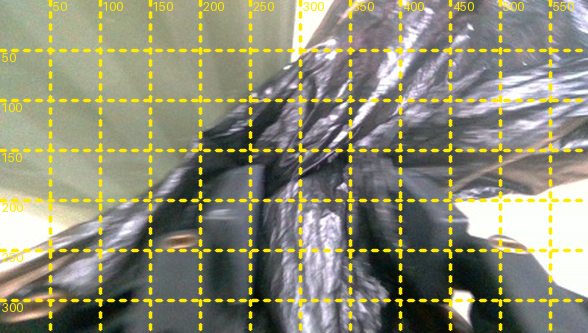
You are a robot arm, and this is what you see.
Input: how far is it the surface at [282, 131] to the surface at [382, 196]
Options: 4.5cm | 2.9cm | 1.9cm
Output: 4.5cm
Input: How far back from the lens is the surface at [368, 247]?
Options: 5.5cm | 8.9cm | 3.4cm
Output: 8.9cm
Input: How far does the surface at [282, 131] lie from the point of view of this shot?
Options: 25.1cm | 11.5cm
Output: 11.5cm
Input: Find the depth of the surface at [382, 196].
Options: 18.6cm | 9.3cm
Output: 9.3cm
